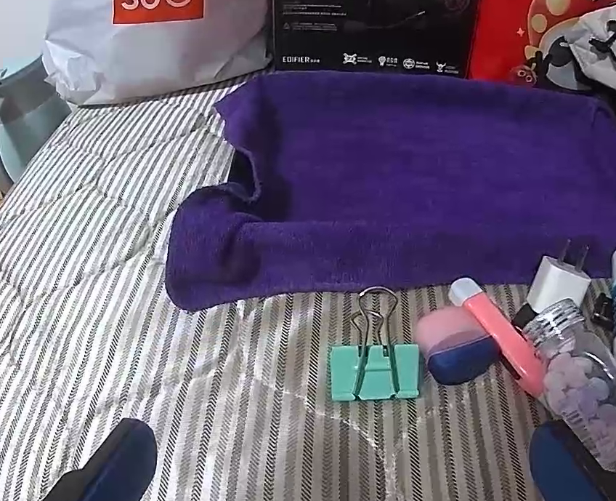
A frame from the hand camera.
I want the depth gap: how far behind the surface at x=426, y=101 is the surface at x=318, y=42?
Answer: approx. 61 millimetres
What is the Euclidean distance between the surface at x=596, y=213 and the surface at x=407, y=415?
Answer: approx. 230 millimetres
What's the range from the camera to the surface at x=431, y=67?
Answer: approx. 445 millimetres
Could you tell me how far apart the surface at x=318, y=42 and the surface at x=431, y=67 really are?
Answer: approx. 124 millimetres
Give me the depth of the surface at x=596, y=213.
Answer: approx. 292 millimetres
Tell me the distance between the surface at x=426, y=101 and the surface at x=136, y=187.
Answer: approx. 257 millimetres
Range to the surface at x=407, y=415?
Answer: approx. 193 millimetres
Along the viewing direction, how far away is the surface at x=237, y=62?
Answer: approx. 436 millimetres
